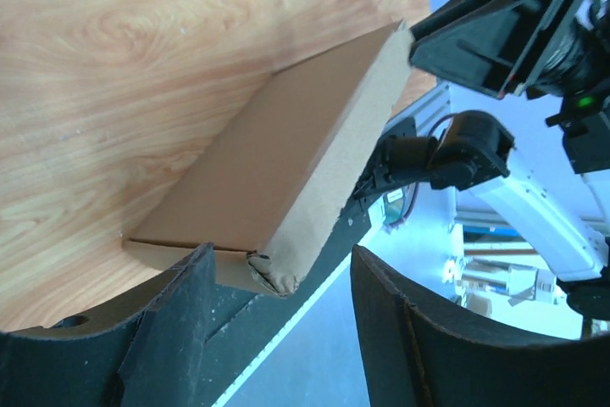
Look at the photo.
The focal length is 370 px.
Operator: Project the fingertip-to-cardboard seen at (257, 198) vector onto the approach axis: how long is it in inches?
Robot: 1.5
Operator: Which direction and how far sideways to align the fingertips with the cardboard seen at (257, 198) in inches? Use signs: + is left.
Robot: 0.5
